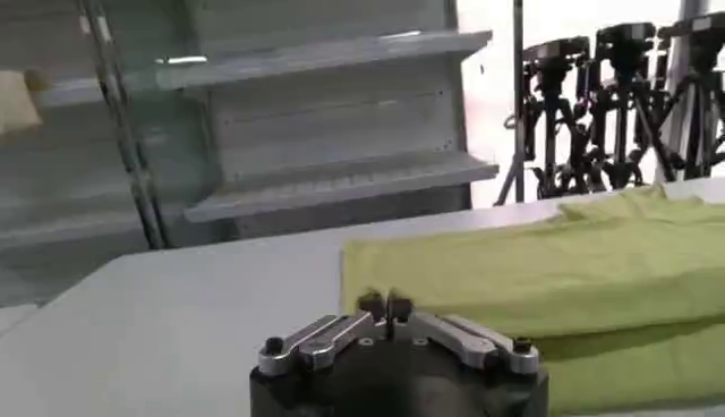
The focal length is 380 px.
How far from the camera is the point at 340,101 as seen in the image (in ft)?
4.358

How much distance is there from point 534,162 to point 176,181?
1.142 metres

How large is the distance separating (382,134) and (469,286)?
108.5cm

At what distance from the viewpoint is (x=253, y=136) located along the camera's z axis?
1339 mm

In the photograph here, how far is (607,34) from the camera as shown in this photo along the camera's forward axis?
1125mm

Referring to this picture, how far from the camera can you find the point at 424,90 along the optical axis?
133.8cm

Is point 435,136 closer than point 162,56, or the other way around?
point 162,56

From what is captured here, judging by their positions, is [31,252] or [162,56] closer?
[162,56]

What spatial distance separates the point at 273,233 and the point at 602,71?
125.6 centimetres

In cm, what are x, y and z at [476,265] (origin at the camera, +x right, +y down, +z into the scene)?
(11.4, 5.3, 38.0)

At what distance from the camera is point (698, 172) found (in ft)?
4.108

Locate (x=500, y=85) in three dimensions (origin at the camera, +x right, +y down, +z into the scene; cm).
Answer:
(50.6, -47.3, 138.1)

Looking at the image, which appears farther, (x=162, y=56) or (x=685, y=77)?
(x=685, y=77)

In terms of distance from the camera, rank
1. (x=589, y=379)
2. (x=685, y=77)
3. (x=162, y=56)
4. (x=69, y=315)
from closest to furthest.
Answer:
(x=589, y=379) → (x=69, y=315) → (x=162, y=56) → (x=685, y=77)

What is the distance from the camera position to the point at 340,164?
1331 mm

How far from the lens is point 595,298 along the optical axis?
0.298 meters

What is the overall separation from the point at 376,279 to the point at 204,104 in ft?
3.764

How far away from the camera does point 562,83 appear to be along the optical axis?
3.686 ft

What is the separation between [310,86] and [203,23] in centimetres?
41.3

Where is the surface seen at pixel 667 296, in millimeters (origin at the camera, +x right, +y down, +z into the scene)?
(234, 64, 285)

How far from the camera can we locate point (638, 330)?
260 mm

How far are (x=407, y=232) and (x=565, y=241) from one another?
0.188 metres

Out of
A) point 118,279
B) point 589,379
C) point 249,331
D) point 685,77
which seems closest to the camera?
point 589,379
